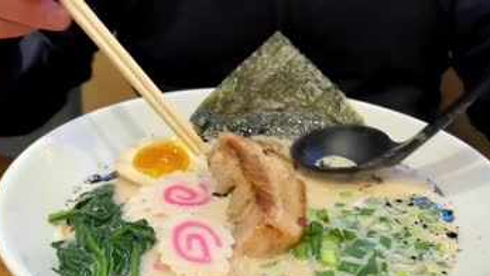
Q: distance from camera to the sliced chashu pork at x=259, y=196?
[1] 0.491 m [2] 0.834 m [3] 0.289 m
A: [1]
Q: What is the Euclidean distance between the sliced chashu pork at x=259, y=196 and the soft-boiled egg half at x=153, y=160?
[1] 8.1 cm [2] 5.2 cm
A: [1]
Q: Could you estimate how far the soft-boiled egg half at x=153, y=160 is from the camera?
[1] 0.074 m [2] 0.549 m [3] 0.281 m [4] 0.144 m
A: [2]
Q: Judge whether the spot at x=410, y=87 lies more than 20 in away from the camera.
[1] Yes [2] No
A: [1]
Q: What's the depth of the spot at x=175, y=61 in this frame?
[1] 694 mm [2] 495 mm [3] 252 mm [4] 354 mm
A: [1]
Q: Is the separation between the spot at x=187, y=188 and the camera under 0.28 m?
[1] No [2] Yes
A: [1]
